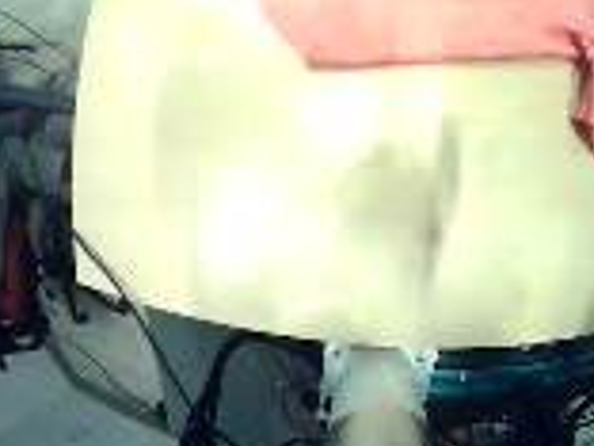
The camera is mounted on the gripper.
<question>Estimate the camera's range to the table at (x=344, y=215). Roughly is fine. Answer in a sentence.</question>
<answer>From where the picture was taken, the table at (x=344, y=215) is about 28 cm away.</answer>
